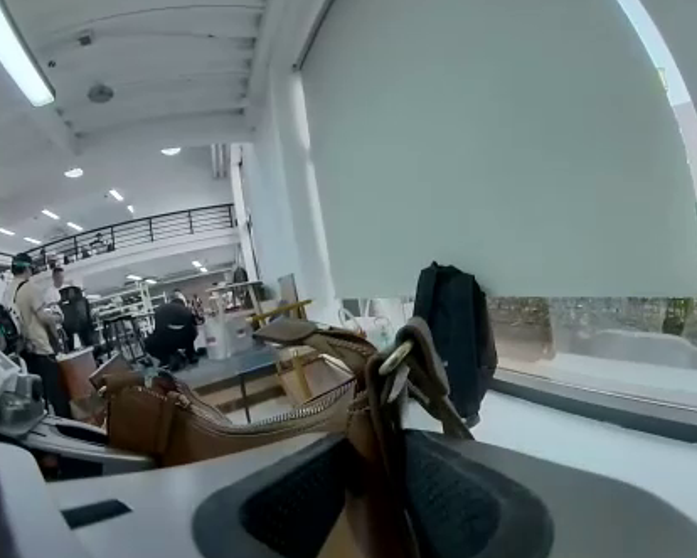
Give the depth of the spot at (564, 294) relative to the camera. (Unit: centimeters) Approx. 49.0 centimeters.
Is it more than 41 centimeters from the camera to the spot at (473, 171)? Yep.
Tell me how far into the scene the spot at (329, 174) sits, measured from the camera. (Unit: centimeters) Approx. 151.6 centimeters.
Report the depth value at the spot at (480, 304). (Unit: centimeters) Approx. 66.8 centimeters.
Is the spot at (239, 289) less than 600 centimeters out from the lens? Yep.
